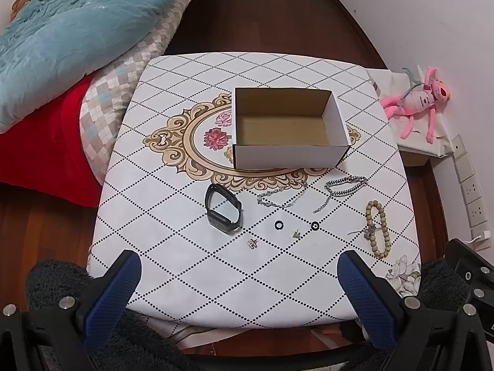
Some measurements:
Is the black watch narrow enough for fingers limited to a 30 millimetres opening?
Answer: No.
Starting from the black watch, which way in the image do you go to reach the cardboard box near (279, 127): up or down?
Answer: up
